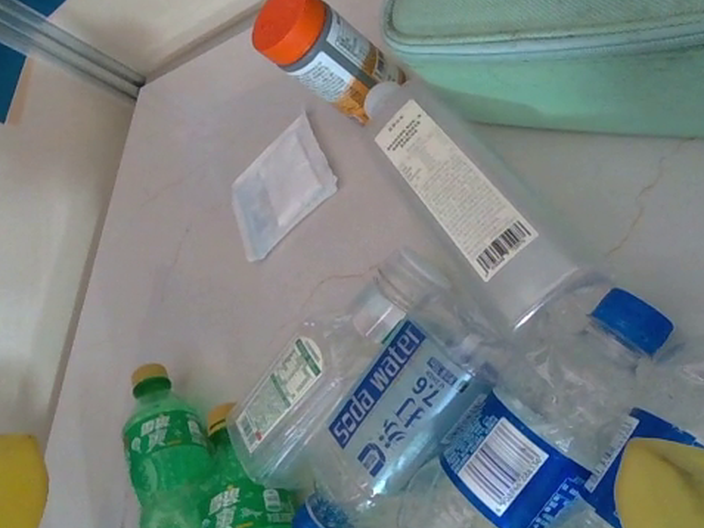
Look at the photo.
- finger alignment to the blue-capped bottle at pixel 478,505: Right by 63 mm, then down by 128 mm
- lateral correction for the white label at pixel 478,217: Right
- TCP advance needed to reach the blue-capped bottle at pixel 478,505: 101 mm
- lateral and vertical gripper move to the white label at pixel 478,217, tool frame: Right by 73 mm, then down by 37 mm
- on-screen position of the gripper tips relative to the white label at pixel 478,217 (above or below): Below
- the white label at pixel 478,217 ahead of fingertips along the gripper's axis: 193 mm
